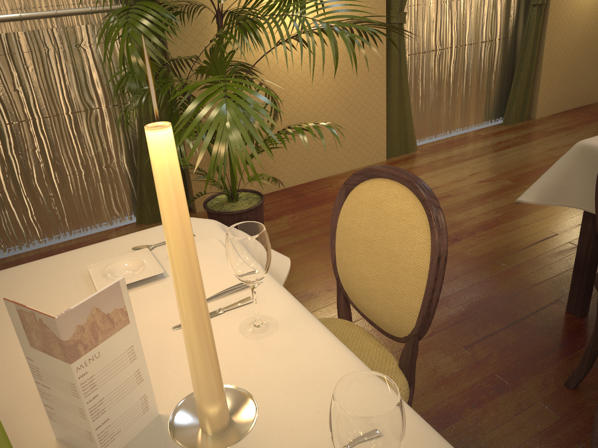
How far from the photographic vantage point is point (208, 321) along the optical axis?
14.3 inches

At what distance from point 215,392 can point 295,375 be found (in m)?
0.58

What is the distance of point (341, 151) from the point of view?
13.2 feet

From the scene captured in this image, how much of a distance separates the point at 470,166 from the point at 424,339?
86.3 inches

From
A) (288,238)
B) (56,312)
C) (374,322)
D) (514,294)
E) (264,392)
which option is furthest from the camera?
(288,238)

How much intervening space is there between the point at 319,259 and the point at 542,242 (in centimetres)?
123

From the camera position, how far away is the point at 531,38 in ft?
15.4

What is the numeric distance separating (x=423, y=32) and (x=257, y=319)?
379 centimetres

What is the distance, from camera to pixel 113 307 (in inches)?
29.7

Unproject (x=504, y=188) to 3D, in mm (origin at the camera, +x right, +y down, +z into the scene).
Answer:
(1413, -242, 3554)

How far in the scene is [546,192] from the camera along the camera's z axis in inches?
81.8

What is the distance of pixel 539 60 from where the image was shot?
485 centimetres

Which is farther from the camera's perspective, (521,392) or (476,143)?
(476,143)

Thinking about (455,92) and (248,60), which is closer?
(248,60)

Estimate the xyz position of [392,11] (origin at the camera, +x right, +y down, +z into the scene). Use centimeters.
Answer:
(69, -157, 384)

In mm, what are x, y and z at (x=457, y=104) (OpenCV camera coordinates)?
(1438, -1083, 4698)

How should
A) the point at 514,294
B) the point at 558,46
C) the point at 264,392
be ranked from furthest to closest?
the point at 558,46
the point at 514,294
the point at 264,392

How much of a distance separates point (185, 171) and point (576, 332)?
249cm

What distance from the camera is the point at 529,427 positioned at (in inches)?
67.8

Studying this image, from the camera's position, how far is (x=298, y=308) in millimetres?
1135

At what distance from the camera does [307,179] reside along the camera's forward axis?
3938 mm

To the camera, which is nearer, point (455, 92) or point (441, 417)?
point (441, 417)

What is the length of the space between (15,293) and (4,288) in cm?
5
